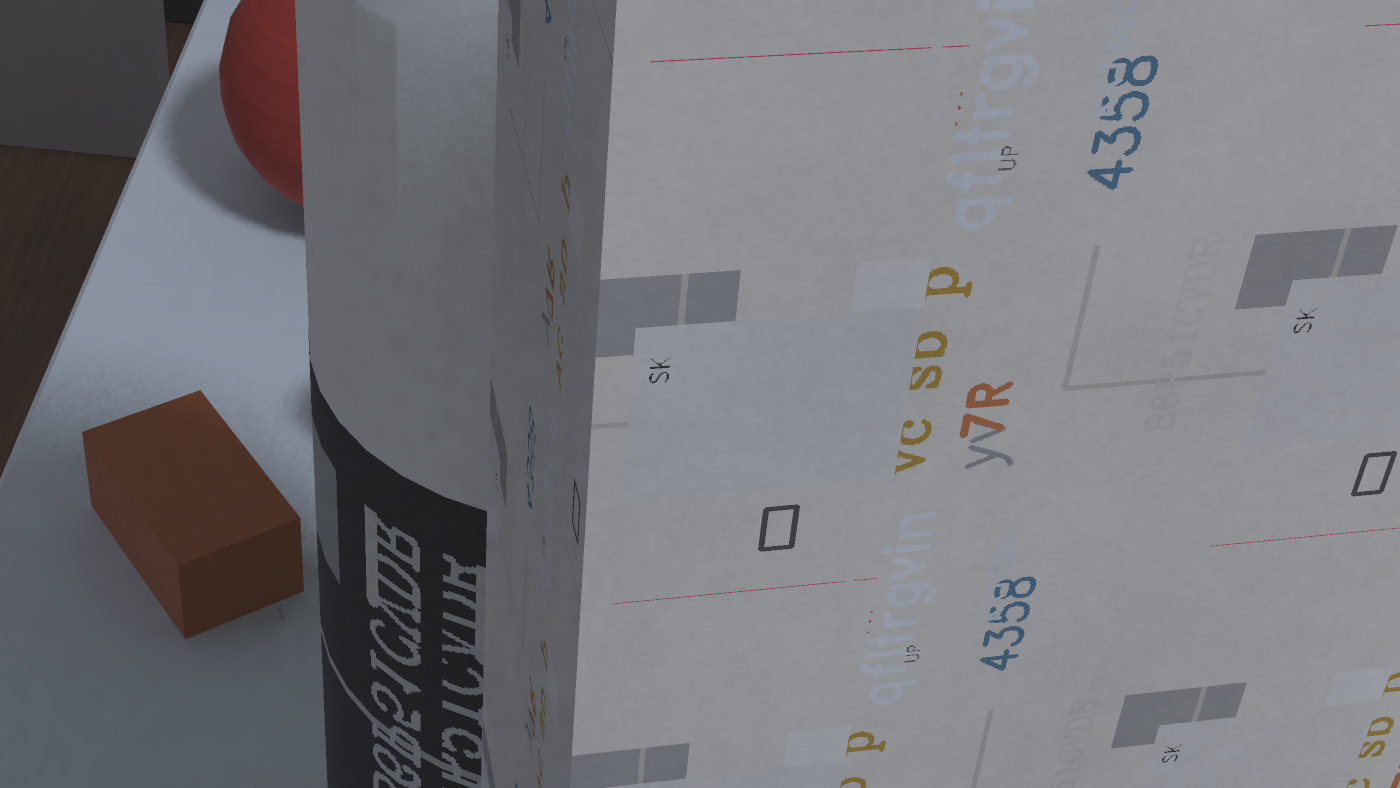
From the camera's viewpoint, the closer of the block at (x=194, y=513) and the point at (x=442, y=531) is the point at (x=442, y=531).
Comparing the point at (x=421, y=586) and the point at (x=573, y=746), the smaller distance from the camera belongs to the point at (x=573, y=746).
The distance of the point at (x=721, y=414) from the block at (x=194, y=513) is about 349mm.
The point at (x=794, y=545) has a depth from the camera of 212mm.
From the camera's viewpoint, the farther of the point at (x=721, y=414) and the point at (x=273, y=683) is the point at (x=273, y=683).
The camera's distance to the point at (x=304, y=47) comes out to 326mm.
